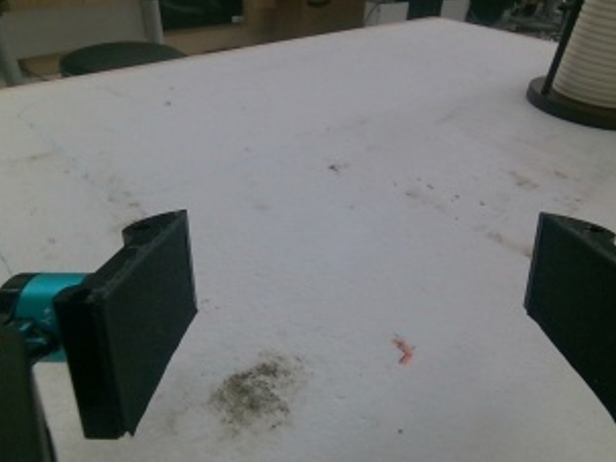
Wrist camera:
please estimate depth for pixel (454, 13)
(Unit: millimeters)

2476mm

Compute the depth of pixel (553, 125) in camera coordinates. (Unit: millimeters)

345mm

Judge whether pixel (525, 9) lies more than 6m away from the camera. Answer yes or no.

no

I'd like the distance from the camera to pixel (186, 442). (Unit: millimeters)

127mm

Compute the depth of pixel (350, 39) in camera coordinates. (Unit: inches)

21.5in

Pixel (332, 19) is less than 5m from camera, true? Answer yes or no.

yes

